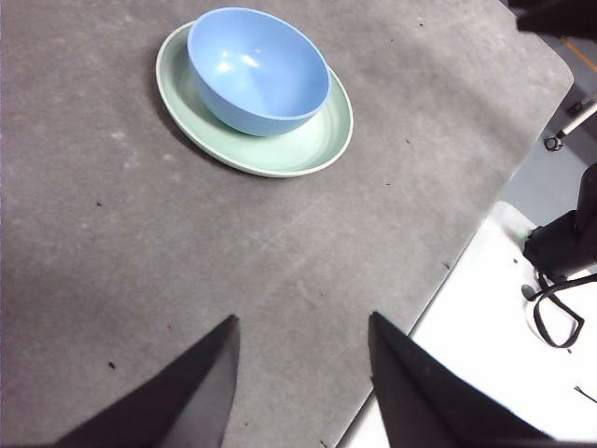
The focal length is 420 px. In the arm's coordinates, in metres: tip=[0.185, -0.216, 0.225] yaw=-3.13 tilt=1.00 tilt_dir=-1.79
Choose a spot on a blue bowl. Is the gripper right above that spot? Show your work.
Blue bowl: at (256, 69)
Going straight down, the gripper lands at: (205, 434)
Gap right in the image ≈ 0.003 m
Gap up in the image ≈ 0.345 m
Image right, in the arm's axes = (cos(yaw), sin(yaw)) = (cos(-3.13), sin(-3.13)) = (-1.000, -0.012)
Image up, in the arm's axes = (-sin(yaw), cos(yaw)) = (0.012, -1.000)
Move = gap right × image right + gap up × image up = 0.003 × (-1.000, -0.012) + 0.345 × (0.012, -1.000) = (0.001, -0.345) m
Target = tip + move = (0.185, -0.216) + (0.001, -0.345) = (0.186, -0.561) m
Length of the move = √(0.001² + (-0.345)²) = 0.345 m
Lined up (within 0.02 m)? 0.345 ≥ 0.02, so no
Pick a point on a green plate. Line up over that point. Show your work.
Green plate: at (312, 147)
Going straight down, the gripper lands at: (205, 434)
Gap right in the image ≈ 0.072 m
Gap up in the image ≈ 0.269 m
Image right, in the arm's axes = (cos(yaw), sin(yaw)) = (cos(-3.13), sin(-3.13)) = (-1.000, -0.012)
Image up, in the arm's axes = (-sin(yaw), cos(yaw)) = (0.012, -1.000)
Move = gap right × image right + gap up × image up = 0.072 × (-1.000, -0.012) + 0.269 × (0.012, -1.000) = (-0.069, -0.270) m
Target = tip + move = (0.185, -0.216) + (-0.069, -0.270) = (0.116, -0.486) m
Length of the move = √((-0.069)² + (-0.270)²) = 0.279 m
Lined up before the move (within 0.02 m)? 0.279 ≥ 0.02, so no
